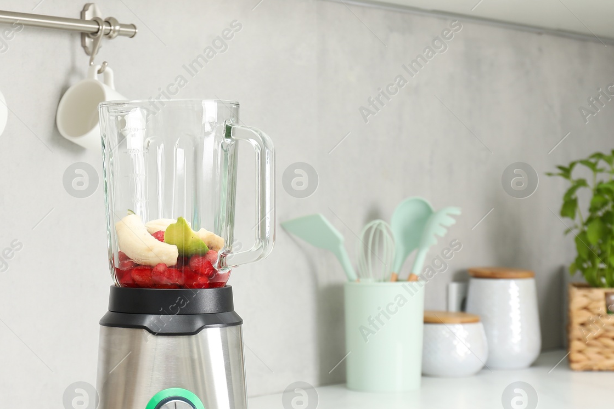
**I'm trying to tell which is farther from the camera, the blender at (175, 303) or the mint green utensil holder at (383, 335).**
The mint green utensil holder

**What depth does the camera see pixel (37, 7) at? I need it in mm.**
About 1537 mm

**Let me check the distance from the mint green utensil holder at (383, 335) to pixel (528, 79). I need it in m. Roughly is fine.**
About 0.63 m

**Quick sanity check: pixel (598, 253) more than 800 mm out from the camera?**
Yes

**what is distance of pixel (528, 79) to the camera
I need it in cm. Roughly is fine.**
About 219 cm

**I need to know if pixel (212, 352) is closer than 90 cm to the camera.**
No

